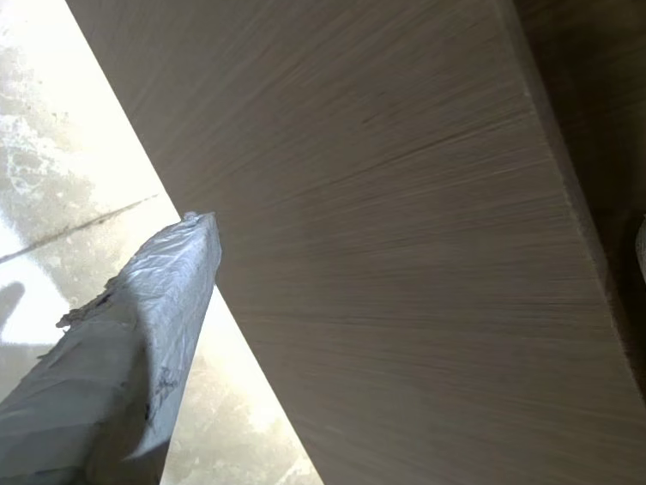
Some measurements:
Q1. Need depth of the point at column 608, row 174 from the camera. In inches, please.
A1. I'd estimate 4.6 inches.

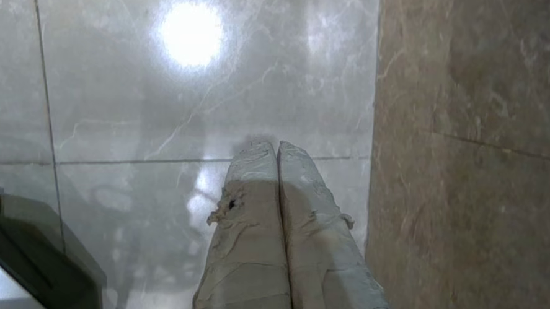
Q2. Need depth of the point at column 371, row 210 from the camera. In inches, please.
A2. I'd estimate 30.5 inches.

